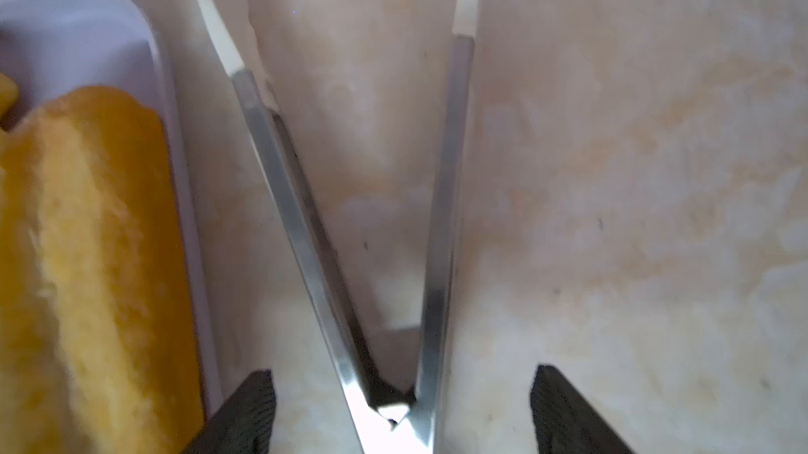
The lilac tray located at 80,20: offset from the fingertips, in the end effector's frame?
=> 121 millimeters left / 72 millimeters up / 98 millimeters forward.
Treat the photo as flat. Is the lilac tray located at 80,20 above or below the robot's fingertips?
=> Above.
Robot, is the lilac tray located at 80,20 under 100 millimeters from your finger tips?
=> No.
